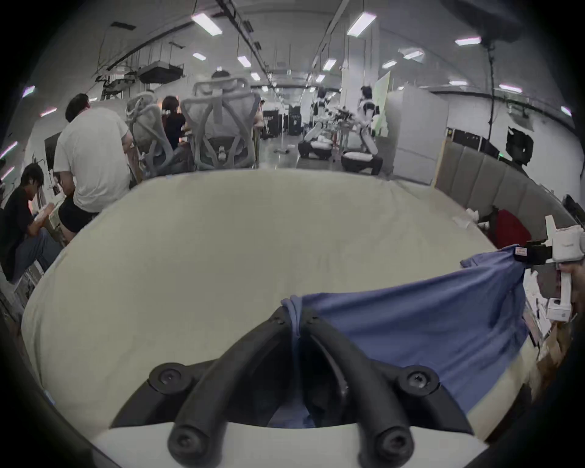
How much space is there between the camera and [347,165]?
2694mm

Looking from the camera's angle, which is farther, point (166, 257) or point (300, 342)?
point (166, 257)

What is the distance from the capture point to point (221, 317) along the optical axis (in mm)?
228

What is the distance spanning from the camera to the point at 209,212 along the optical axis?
48.2cm

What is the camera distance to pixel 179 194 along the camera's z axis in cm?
59.9

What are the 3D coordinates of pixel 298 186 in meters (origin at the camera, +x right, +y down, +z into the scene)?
(0.022, -0.190, 0.671)

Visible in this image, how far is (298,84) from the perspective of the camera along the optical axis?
4.912 metres

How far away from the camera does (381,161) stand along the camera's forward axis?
8.164ft

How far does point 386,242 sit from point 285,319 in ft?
1.269

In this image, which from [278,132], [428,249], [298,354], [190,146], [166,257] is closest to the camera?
[298,354]

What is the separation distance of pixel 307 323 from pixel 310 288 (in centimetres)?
20.3

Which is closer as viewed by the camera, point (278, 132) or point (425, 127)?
point (425, 127)

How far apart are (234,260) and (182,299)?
12.6cm

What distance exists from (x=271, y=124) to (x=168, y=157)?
18.040 ft

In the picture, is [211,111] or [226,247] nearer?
[226,247]

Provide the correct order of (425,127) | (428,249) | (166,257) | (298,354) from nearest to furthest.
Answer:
(298,354), (166,257), (428,249), (425,127)

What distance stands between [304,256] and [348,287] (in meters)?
0.108

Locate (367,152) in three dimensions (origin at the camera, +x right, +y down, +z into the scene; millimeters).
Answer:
(1316, -1459, 2689)

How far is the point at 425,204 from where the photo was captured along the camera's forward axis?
0.632 metres

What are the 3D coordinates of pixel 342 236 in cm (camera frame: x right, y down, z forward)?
(12.1, 0.4, 41.0)

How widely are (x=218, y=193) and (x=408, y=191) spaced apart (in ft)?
2.941

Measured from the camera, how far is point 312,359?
7.5cm

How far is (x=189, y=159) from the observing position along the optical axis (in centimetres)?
134.0
